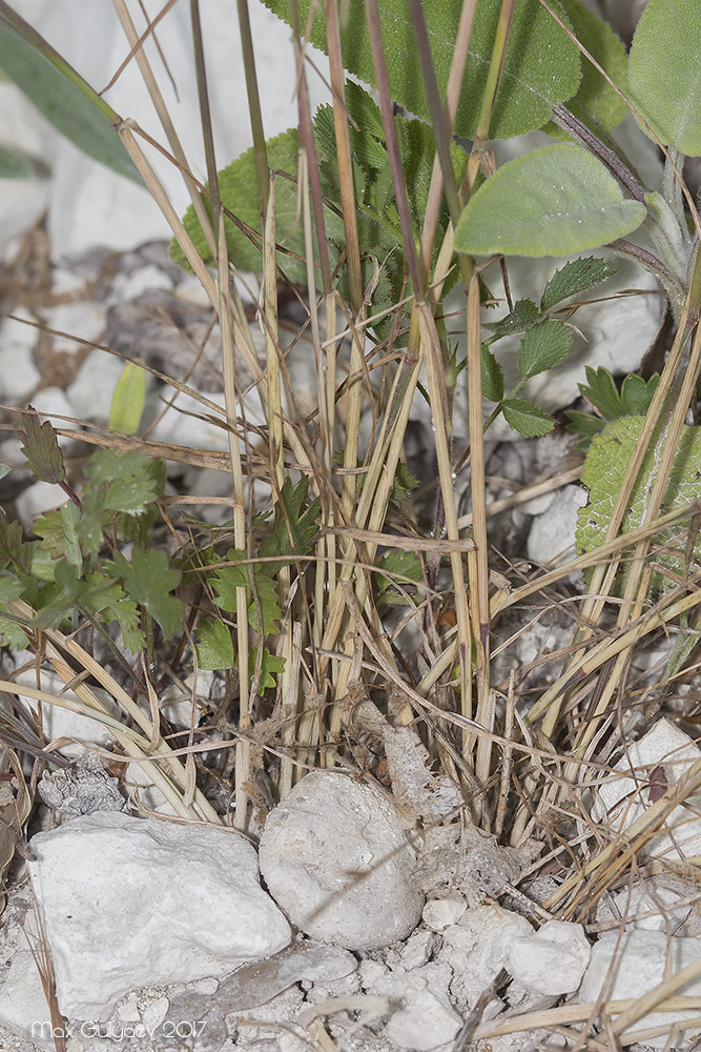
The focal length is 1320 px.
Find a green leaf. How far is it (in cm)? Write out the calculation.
Pixel: (548, 206)
Edges: (459, 221), (642, 204)
Apparent span = √((642 - 459)² + (221 - 204)²) = 184 px
Physical span ≈ 4.1 cm
Distance = focal length × physical span / apparent span = 1320 × 4.1 / 184 = 29.4 cm
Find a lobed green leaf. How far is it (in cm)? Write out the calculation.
Pixel: (575, 280)
Edges: (540, 300), (605, 262)
Apparent span = √((605 - 540)² + (300 - 262)²) = 75 px
Physical span ≈ 1.9 cm
Distance = focal length × physical span / apparent span = 1320 × 1.9 / 75 = 33.4 cm
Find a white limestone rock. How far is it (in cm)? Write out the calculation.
Pixel: (146, 907)
Edges: (41, 909), (274, 905)
Apparent span = √((274 - 41)² + (909 - 905)²) = 233 px
Physical span ≈ 5.6 cm
Distance = focal length × physical span / apparent span = 1320 × 5.6 / 233 = 31.7 cm
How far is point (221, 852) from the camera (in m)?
0.328
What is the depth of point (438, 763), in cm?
34.1
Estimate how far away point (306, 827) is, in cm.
32.4
